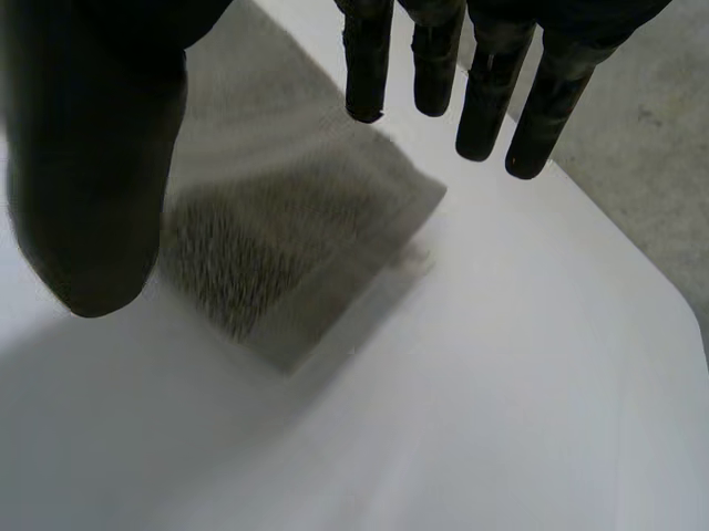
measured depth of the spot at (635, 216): 56.0 cm
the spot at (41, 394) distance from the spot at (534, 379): 24.6 cm
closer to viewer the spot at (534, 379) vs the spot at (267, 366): the spot at (267, 366)
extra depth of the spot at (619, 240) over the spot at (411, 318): 30.5 cm
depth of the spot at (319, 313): 19.9 cm
